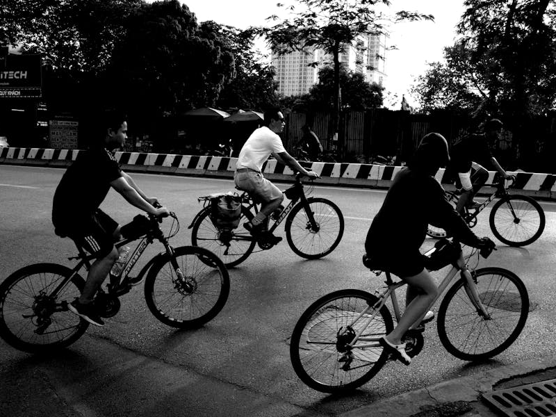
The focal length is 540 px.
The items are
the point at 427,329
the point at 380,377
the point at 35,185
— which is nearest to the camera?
the point at 380,377

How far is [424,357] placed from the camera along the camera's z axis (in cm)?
395

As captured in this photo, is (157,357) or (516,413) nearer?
(516,413)

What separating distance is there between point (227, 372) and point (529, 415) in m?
1.93

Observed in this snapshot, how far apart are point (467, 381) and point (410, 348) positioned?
1.35 ft

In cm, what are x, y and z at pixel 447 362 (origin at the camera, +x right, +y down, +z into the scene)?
(124, 113, 389)

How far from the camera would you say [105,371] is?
3749mm

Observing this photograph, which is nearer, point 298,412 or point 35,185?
point 298,412

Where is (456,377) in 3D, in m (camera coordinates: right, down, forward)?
(1.23, 1.16, 3.67)

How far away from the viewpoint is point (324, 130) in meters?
22.9

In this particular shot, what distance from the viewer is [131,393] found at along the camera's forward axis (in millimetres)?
3435

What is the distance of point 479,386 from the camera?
3390mm

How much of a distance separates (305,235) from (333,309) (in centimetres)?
352

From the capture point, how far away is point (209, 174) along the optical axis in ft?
58.1

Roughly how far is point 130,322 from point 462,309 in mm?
2748

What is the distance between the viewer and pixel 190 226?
6.30 m

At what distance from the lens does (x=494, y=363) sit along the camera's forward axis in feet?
12.8

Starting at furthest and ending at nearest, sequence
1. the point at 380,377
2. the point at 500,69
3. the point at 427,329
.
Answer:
the point at 500,69 > the point at 427,329 > the point at 380,377

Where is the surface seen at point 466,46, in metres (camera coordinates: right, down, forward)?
(7.10, -6.11, 19.98)

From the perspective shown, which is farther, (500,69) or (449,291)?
(500,69)

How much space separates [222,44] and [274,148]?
1134 inches

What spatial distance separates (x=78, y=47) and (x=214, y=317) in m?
33.8

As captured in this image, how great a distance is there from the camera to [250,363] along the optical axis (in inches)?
152
